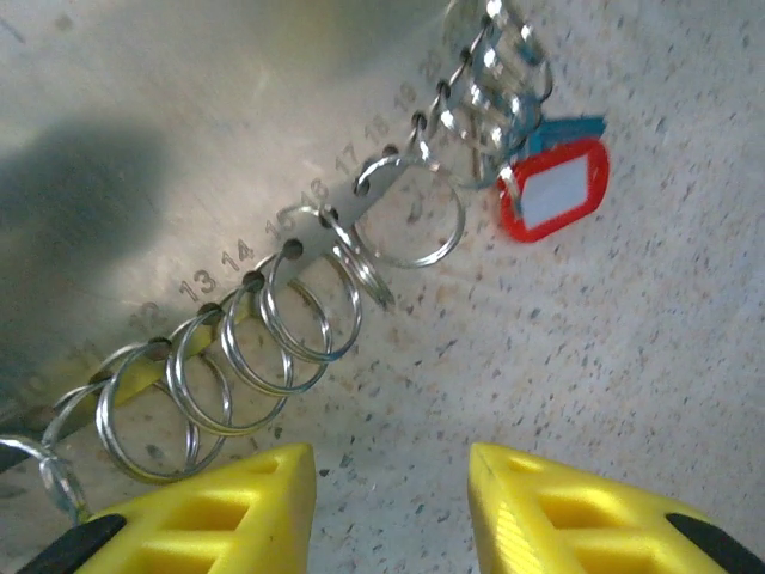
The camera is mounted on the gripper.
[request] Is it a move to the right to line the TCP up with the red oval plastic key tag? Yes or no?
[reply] yes
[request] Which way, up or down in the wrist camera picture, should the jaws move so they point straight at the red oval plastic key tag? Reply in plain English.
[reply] The gripper should go up.
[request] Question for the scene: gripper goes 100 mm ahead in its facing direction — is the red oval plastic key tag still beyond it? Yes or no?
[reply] no
